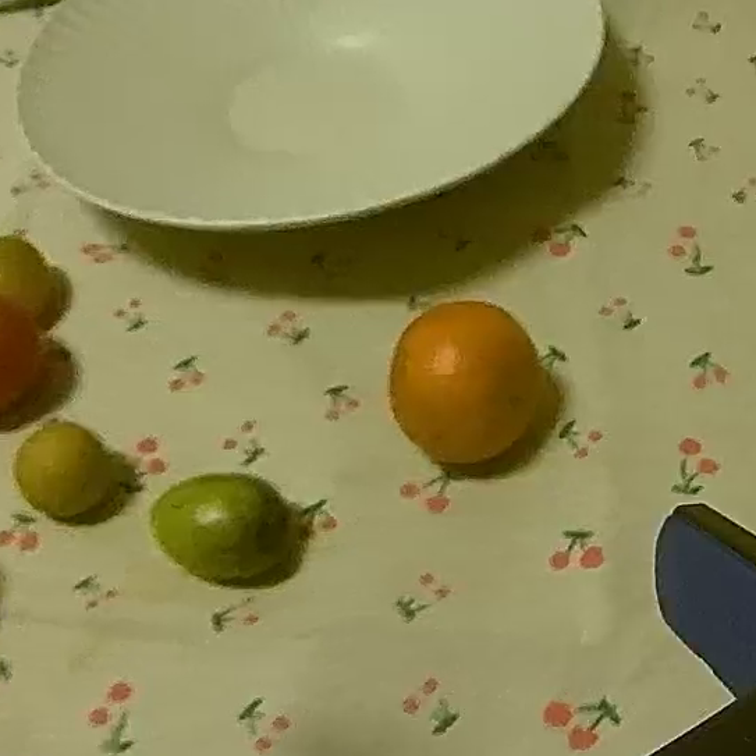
1. If someone who confuses left with right were asked to point at the object on the left here, which would they point at, the green fruit at (223,526) or the small orange at (471,389)?
(A) the small orange
(B) the green fruit
(A)
2. If the image is rotated 180 degrees, which side of the small orange at (471,389) does the green fruit at (223,526) end up on: left or right?
(A) right
(B) left
(A)
